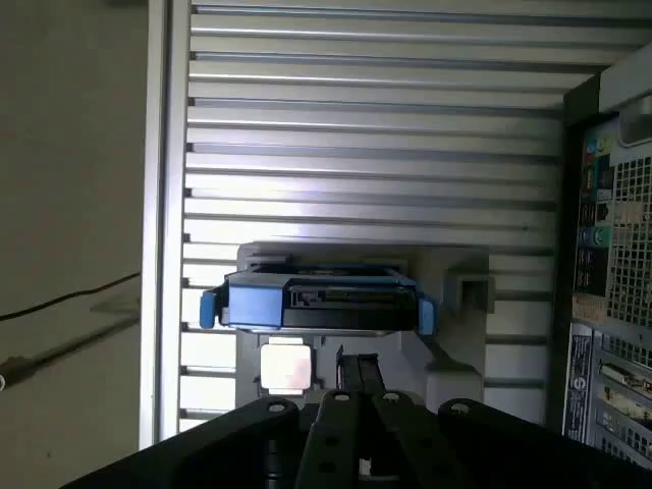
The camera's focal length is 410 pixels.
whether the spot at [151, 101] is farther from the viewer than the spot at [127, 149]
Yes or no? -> no
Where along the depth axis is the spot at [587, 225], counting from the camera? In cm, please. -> 31.3
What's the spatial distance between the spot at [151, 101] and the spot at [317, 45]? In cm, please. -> 15.2
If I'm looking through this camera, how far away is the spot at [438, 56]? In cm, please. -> 34.2
